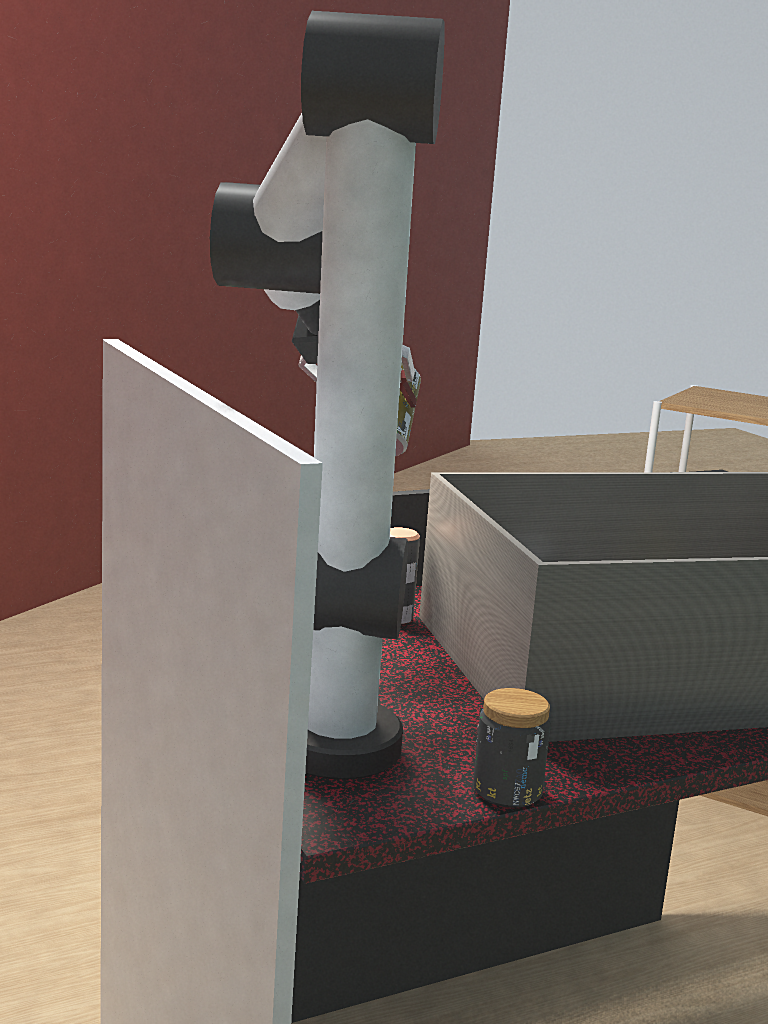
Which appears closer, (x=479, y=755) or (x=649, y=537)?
(x=479, y=755)

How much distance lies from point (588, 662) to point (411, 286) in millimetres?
4453

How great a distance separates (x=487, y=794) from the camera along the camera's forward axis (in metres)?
1.257

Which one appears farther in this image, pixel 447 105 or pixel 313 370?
pixel 447 105

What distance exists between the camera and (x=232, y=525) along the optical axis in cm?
117.4

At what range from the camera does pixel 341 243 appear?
1130 mm

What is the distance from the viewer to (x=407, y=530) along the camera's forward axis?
172.3 centimetres

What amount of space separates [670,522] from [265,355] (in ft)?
10.218

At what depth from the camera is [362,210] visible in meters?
1.113

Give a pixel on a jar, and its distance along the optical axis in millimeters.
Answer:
(512, 747), 1232 millimeters

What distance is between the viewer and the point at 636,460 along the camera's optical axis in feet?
21.416

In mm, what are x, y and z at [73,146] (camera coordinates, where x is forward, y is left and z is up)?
(3639, 939, 1106)

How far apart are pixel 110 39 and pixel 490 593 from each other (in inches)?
112.59

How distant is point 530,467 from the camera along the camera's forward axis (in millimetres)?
6205

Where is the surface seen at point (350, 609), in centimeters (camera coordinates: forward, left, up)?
(125.1, 3.5, -10.1)

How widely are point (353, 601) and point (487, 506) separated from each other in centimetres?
53.1

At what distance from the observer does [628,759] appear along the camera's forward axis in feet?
4.529
